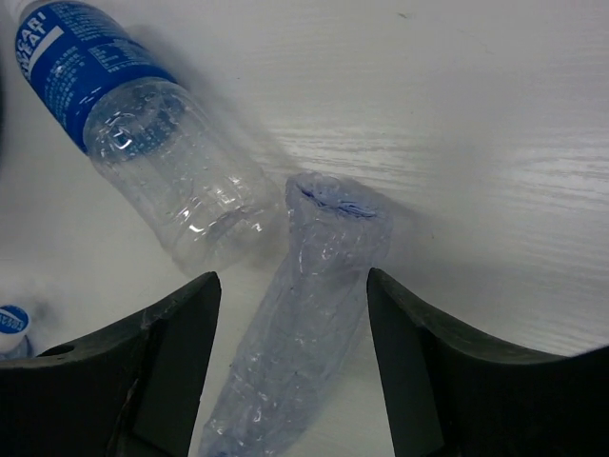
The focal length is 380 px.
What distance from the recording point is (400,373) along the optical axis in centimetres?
10.2

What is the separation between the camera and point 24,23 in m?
0.20

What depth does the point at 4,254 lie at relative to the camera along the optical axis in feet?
1.06

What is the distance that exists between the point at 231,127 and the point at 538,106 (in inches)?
6.23

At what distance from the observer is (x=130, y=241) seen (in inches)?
10.41

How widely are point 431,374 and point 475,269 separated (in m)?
0.12

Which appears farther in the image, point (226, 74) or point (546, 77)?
point (226, 74)

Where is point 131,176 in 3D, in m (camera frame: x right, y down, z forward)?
(-0.089, -0.028, 0.192)

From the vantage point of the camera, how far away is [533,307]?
6.75 inches

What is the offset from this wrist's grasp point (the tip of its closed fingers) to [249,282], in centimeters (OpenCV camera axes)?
(-2.9, 1.2, 8.1)

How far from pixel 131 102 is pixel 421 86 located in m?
0.14

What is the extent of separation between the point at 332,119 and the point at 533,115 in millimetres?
94

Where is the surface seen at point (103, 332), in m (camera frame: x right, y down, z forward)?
(-0.048, 0.024, 0.088)

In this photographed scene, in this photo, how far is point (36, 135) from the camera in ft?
0.96

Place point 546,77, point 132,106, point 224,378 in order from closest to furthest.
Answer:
point 546,77
point 132,106
point 224,378

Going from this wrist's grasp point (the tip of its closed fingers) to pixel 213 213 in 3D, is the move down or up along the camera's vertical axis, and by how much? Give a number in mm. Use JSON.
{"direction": "up", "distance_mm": 28}

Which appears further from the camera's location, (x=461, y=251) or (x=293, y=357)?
(x=293, y=357)

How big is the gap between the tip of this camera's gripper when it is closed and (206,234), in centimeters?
6.6

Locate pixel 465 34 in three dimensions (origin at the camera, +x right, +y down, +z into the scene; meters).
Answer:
(0.074, -0.091, 0.172)

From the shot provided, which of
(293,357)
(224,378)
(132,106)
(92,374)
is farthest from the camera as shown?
(224,378)

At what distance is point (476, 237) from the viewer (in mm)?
178

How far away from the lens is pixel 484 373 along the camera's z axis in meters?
0.05

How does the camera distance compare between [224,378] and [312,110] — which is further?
[224,378]

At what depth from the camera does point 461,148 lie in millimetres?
177

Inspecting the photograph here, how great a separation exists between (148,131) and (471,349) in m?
0.18

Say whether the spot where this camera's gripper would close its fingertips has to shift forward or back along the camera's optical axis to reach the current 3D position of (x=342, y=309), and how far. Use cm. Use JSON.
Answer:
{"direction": "forward", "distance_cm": 5.8}

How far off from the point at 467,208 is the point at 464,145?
3.0 centimetres
